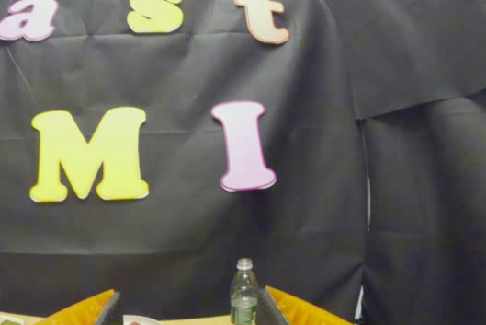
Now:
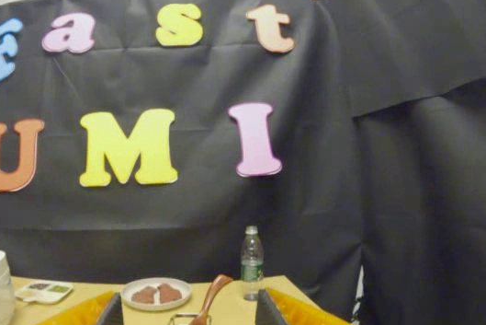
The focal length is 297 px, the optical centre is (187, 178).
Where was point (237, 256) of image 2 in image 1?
[224, 293]
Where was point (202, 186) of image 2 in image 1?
[178, 202]
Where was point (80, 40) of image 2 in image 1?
[38, 27]
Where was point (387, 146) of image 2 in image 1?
[397, 154]
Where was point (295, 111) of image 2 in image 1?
[290, 113]
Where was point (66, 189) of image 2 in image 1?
[15, 204]
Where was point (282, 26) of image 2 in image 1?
[275, 14]
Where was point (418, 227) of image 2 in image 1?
[433, 248]
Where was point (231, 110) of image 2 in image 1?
[214, 111]
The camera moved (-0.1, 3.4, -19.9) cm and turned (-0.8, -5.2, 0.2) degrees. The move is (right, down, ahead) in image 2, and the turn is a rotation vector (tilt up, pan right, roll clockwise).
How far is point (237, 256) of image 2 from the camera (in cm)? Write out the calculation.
In image 1: (224, 293)
Lens distortion: too large to triangulate
Estimated depth ≈ 102.9 cm
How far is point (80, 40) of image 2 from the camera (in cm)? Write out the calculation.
In image 1: (38, 27)
Lens distortion: too large to triangulate
Estimated depth ≈ 102.9 cm
